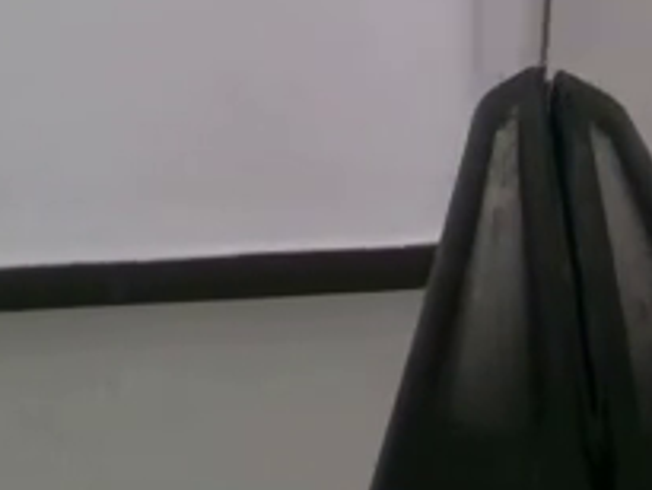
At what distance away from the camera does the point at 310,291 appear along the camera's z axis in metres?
1.11

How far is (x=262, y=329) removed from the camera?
1.10 meters

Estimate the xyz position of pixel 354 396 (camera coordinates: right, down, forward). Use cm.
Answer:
(3.1, 14.4, 104.2)

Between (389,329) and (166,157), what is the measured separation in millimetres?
279

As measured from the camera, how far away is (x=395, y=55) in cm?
87.2

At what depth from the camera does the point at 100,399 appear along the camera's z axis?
107.2 centimetres

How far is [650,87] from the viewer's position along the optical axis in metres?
0.53

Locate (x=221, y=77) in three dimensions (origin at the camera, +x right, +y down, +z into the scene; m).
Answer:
(-0.087, -0.143, 0.896)

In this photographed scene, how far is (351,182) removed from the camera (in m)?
0.99

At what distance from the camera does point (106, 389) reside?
1.08m

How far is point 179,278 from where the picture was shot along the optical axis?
109.1 cm

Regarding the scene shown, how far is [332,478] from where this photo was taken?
997mm

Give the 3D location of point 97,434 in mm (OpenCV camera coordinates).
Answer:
(-212, 176, 1050)
